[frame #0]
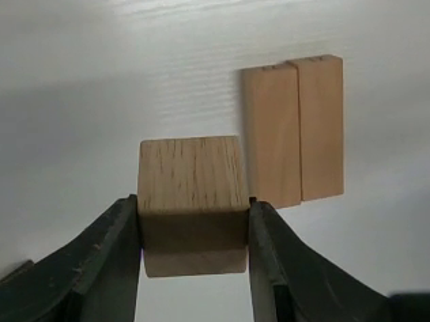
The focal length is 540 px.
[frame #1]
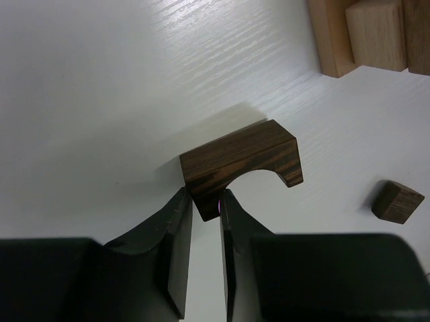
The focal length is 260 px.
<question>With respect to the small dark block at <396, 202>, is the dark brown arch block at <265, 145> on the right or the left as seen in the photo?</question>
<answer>Left</answer>
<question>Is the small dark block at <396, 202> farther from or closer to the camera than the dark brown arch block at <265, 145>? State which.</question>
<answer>Farther</answer>
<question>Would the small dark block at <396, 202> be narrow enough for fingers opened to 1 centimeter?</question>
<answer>No</answer>
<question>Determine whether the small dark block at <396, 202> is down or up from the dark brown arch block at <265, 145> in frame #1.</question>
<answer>Down</answer>
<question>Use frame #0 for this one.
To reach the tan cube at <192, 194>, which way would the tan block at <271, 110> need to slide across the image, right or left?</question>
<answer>Left</answer>
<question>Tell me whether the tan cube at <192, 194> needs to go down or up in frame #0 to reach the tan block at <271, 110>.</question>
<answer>Up</answer>
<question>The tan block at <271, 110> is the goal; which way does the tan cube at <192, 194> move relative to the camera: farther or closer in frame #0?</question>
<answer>Farther</answer>
